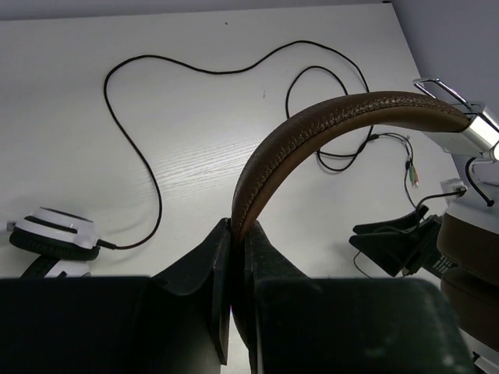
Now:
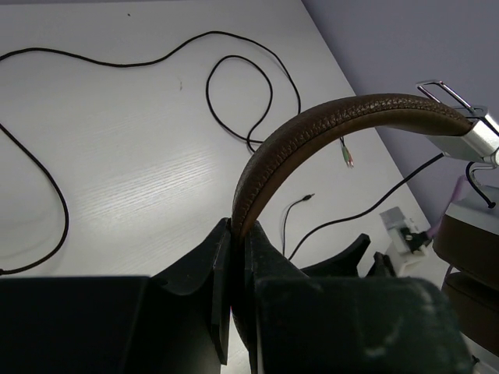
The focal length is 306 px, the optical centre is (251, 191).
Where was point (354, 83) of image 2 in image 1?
hidden
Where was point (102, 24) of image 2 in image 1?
[203, 32]
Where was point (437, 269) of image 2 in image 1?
hidden
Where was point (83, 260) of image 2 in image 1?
[168, 243]
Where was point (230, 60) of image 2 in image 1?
[312, 70]
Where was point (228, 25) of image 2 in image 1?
[314, 34]
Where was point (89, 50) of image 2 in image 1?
[189, 57]
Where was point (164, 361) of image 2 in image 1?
on the gripper
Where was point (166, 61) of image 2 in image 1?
[253, 70]
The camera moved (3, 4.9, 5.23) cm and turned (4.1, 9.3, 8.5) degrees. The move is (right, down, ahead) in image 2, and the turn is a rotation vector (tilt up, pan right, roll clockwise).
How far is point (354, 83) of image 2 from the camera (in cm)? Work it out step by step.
In image 1: hidden, so can't triangulate
Estimated depth ~ 79.3 cm
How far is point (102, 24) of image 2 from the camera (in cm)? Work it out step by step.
In image 1: (203, 32)
Lens distortion: small
With the camera's turn undone = (203, 32) rotated by (-4.1, -9.3, -8.5) degrees = (131, 65)
Parallax in y = 65 - 24 = 41 px
Pixels from centre = 65 - 191 = -126 px
Depth = (focal length * move down - pixels from centre * move ahead) / parallax = (306 * 4.9 - (-126) * 5.23) / 41 = (1499.4 - (-658.98)) / 41 = 2158.38 / 41 = 52.6 cm
